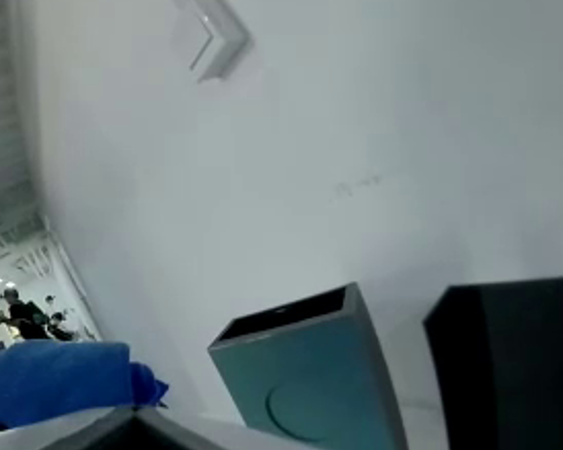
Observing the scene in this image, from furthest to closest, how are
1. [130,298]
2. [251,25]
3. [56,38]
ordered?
[130,298] > [56,38] > [251,25]

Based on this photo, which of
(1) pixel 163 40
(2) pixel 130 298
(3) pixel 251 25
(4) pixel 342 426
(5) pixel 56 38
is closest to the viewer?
(4) pixel 342 426

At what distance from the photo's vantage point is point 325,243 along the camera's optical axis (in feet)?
1.493

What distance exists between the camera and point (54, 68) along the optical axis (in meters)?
0.853

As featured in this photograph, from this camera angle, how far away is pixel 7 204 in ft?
8.815

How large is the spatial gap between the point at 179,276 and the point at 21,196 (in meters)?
3.356

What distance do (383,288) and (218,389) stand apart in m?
0.833

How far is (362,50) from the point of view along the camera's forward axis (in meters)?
0.318

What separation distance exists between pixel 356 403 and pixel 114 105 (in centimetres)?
78.5

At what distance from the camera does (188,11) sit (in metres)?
0.366

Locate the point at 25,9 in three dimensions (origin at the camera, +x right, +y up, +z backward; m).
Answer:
(-0.855, 0.891, -0.794)

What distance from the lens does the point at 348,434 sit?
0.279 m

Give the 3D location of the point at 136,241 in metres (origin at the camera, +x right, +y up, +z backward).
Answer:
(-0.485, -0.052, -0.989)

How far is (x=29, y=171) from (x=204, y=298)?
295.8 cm

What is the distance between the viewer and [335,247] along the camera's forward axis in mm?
448

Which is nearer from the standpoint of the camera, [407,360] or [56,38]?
[407,360]

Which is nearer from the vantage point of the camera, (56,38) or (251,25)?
(251,25)

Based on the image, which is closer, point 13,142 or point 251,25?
point 251,25

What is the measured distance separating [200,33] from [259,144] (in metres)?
0.171

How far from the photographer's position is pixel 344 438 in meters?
0.281

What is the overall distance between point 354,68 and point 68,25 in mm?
804

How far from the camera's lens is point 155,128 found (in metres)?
0.618

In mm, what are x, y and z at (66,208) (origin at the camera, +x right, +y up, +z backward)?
(-1347, 137, -1677)
